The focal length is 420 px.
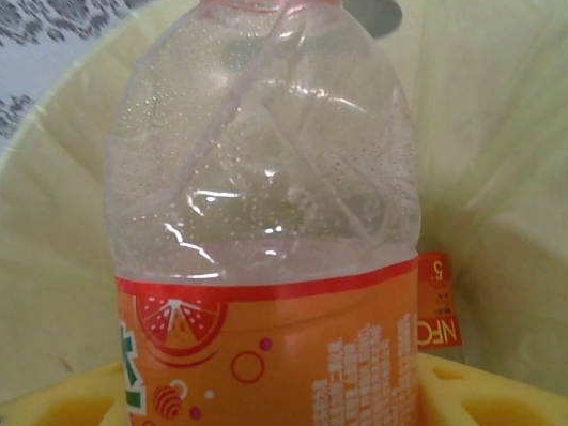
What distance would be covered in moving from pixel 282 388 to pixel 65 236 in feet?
0.50

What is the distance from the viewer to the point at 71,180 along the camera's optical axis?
17.4 centimetres

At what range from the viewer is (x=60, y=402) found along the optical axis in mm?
68

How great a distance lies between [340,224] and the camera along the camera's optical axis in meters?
0.06

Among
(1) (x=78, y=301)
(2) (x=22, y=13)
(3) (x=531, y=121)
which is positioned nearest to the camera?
(1) (x=78, y=301)

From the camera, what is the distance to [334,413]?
0.178 ft

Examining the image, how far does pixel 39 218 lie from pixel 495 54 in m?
0.21

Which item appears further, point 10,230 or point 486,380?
point 10,230

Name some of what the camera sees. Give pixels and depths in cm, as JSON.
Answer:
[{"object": "bin", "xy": [525, 165], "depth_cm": 22.7}, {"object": "orange-labelled bottle", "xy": [269, 358], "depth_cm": 5.2}]

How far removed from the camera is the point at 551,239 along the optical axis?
0.756 ft

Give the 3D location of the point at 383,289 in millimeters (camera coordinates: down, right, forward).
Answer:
(11, 15, 61)

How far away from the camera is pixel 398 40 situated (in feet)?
0.69

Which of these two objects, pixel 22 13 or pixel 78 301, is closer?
pixel 78 301

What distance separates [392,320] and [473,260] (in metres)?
0.29

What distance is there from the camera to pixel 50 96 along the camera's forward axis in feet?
0.52

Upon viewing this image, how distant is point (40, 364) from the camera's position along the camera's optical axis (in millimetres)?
149

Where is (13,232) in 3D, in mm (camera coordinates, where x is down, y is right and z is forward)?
(7, -97, 150)

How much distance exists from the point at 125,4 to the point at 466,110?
0.27m
